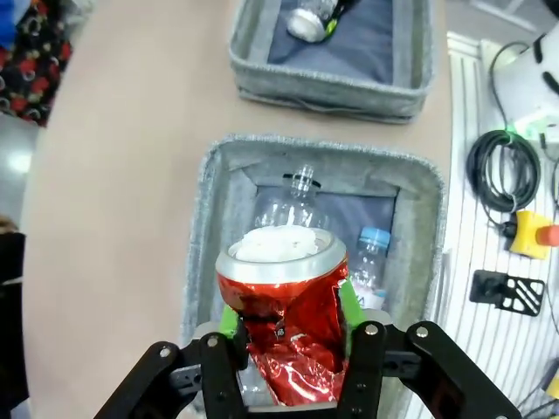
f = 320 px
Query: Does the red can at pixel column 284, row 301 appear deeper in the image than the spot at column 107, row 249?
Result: nope
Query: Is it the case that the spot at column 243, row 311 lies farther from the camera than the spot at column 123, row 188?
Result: nope
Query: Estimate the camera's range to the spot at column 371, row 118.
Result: approx. 35.9 cm
